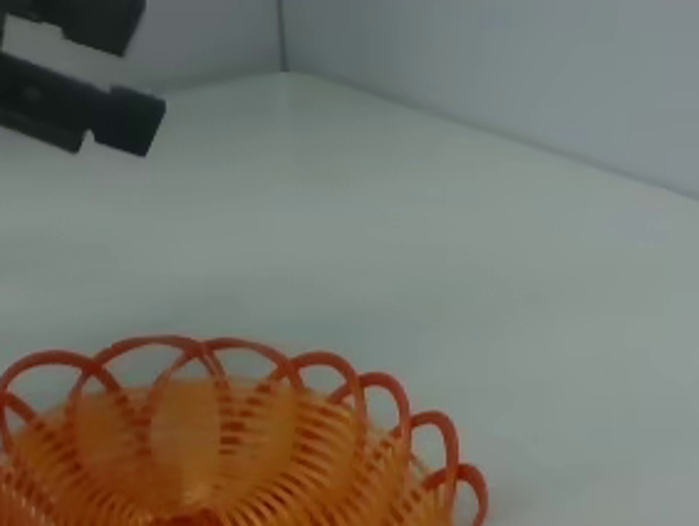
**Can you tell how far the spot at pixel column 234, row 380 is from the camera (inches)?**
17.7 in.

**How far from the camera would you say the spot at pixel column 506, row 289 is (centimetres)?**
59.6 cm.

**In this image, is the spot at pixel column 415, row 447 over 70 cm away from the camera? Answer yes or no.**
No.

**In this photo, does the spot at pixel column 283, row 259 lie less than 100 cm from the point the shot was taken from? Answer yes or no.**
Yes.

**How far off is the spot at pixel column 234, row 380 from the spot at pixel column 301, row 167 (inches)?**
13.3 in.

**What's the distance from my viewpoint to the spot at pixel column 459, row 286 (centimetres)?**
60.2 cm.

